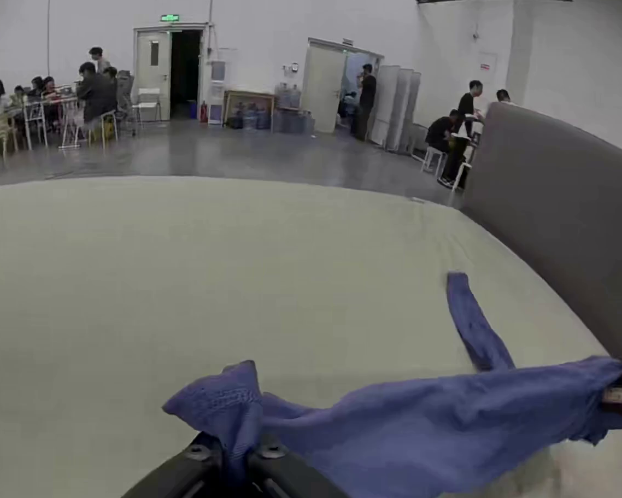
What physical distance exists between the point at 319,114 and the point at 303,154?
291.5cm

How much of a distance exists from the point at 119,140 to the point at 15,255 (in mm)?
4343

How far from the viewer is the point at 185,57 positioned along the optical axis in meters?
5.451

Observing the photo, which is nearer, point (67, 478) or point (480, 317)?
point (67, 478)

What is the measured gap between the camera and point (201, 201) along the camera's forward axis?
81.8cm

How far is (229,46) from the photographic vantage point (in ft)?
17.811

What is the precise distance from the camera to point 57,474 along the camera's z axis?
0.557 feet

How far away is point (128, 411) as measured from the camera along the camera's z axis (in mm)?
263

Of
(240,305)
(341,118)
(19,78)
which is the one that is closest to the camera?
(240,305)

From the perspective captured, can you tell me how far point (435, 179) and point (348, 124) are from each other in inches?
130.33

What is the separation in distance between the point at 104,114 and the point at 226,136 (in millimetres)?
1969

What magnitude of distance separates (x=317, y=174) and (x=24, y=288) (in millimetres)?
3296

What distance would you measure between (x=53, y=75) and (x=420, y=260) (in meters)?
7.536

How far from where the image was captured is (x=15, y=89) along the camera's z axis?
3.621 metres

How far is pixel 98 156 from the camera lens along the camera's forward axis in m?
3.029

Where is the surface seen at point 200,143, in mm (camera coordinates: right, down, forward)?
(-1482, -1547, 4111)

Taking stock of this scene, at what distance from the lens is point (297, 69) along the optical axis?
19.835ft

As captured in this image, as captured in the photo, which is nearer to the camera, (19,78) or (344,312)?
(344,312)

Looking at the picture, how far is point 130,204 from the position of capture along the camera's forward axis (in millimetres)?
729

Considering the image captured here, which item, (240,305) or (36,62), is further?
(36,62)

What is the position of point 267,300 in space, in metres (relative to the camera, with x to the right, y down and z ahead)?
(-0.069, 0.083, 0.494)

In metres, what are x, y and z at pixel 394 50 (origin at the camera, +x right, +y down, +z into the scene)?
(2.164, -4.547, 6.303)

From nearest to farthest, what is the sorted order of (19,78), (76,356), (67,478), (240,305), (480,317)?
(67,478)
(76,356)
(240,305)
(480,317)
(19,78)
